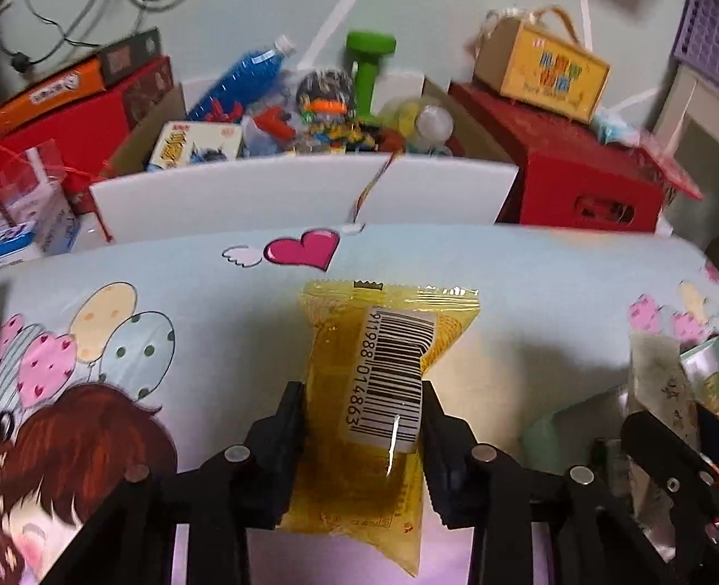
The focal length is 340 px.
Tell me which of the spot at pixel [560, 161] and the spot at pixel [177, 450] sits nearer to the lens. -> the spot at pixel [177, 450]
Tell me which of the spot at pixel [304, 66] and the spot at pixel [98, 363] sits nearer to the lens. -> the spot at pixel [98, 363]
Tell me which of the spot at pixel [294, 439] and the spot at pixel [202, 460] sits nearer to the lens. -> the spot at pixel [294, 439]
